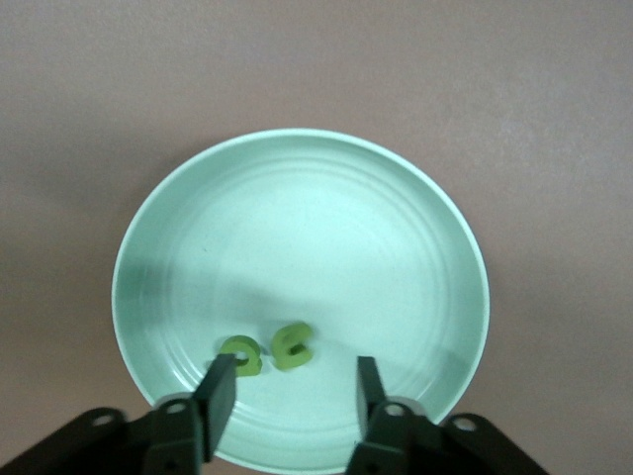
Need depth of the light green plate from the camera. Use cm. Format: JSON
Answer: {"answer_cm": 20.8}
